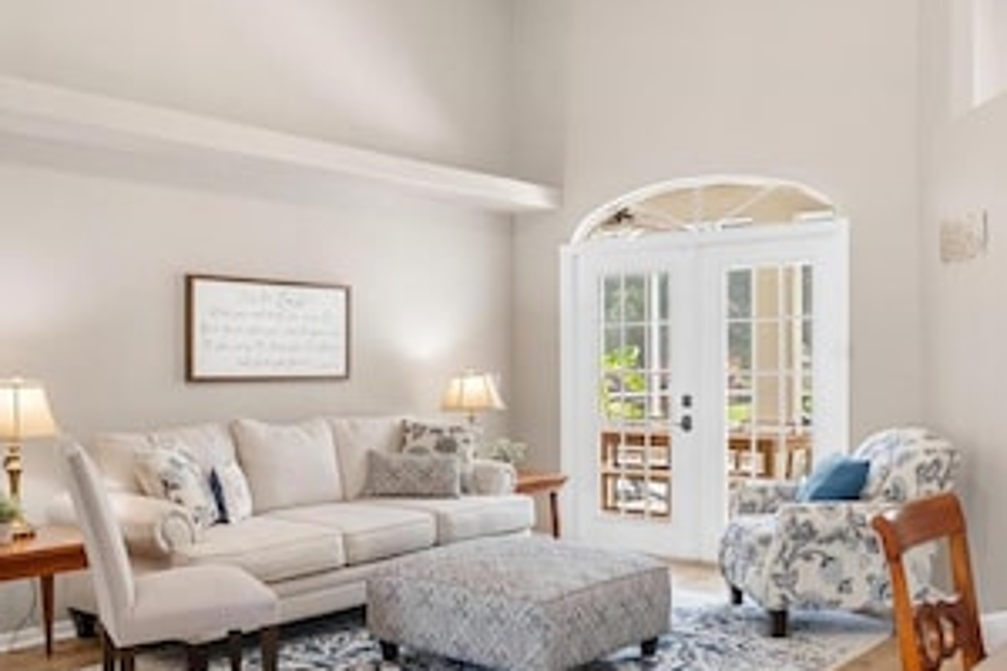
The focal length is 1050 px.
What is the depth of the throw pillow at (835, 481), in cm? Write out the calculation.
Edges: (802, 485), (868, 483)
Physical size ≈ 30.8 cm
Apparent size = sqrt((868 - 802)^2 + (485 - 483)^2) = 66 px
Depth = focal length * physical size / apparent size = 1050 * 30.8 / 66 = 490.0 cm
